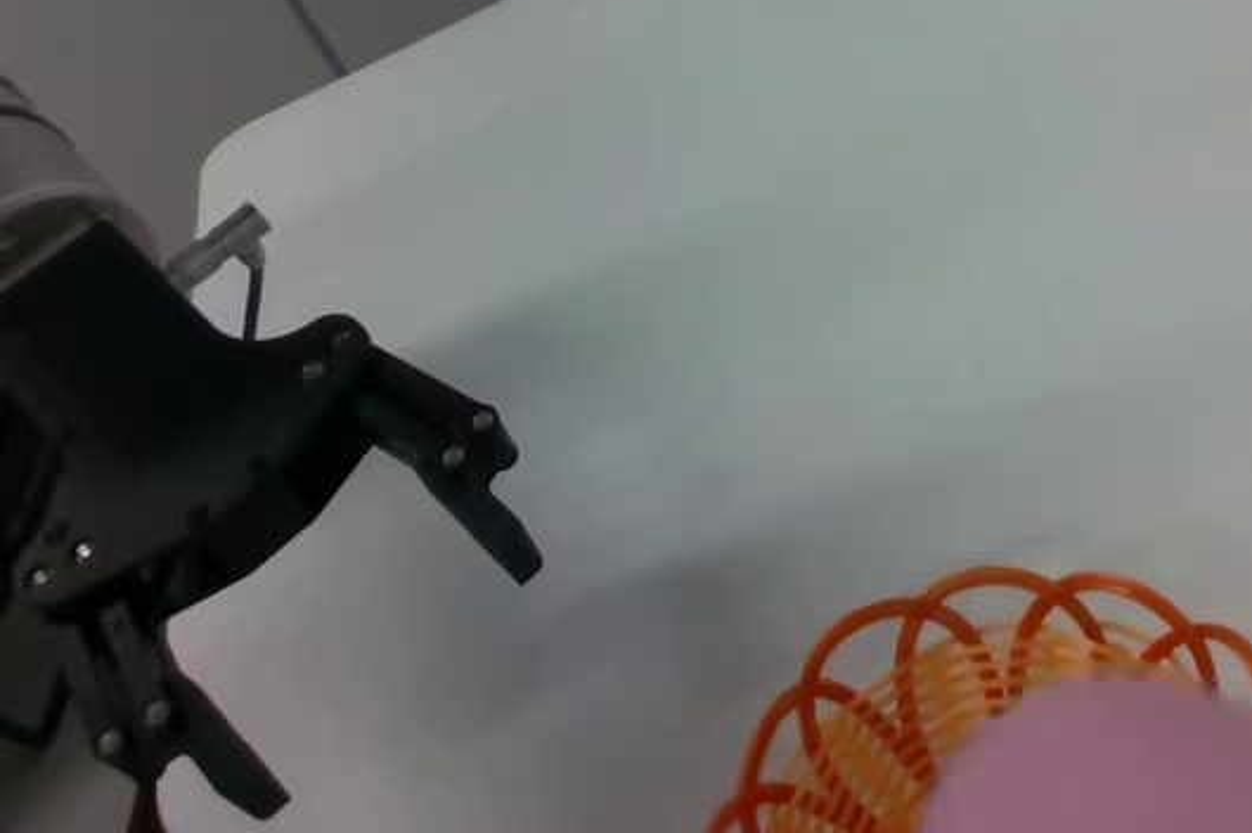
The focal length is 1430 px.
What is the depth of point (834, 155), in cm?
52.1
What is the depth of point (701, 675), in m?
0.37
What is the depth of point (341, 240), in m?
0.60
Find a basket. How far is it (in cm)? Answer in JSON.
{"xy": [876, 744], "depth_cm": 30.5}
